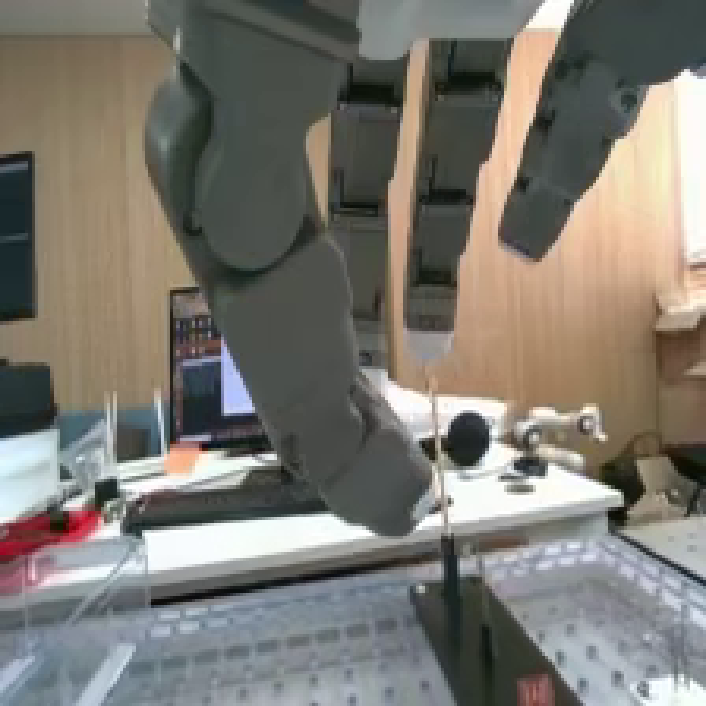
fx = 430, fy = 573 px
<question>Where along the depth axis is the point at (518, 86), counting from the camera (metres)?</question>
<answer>2.87</answer>
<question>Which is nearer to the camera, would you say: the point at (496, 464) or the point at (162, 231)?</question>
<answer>point at (496, 464)</answer>
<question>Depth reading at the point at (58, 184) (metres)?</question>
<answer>2.59</answer>
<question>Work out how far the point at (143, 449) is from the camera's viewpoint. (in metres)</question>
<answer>2.35</answer>
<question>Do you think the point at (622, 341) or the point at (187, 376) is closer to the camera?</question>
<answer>point at (187, 376)</answer>
